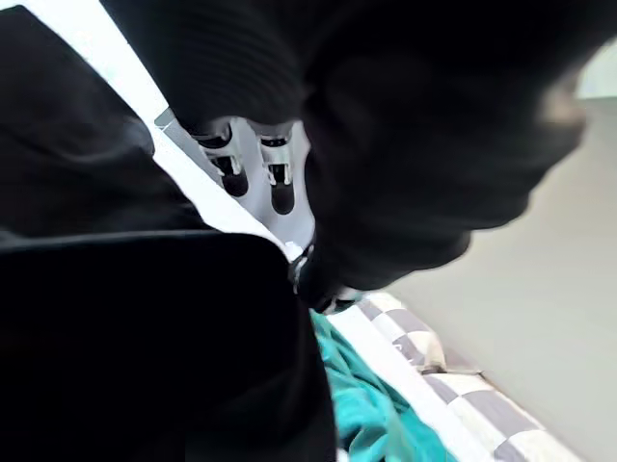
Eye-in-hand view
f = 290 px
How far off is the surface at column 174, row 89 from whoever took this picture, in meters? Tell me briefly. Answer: The surface at column 174, row 89 is at a depth of 0.082 m.
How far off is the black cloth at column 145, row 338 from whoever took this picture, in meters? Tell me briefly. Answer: The black cloth at column 145, row 338 is at a depth of 0.089 m.
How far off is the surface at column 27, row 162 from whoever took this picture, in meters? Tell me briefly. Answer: The surface at column 27, row 162 is at a depth of 0.158 m.
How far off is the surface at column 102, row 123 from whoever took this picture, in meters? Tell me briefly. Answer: The surface at column 102, row 123 is at a depth of 0.177 m.
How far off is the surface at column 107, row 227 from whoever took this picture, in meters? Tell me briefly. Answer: The surface at column 107, row 227 is at a depth of 0.150 m.
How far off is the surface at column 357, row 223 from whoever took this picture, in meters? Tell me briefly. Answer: The surface at column 357, row 223 is at a depth of 0.072 m.
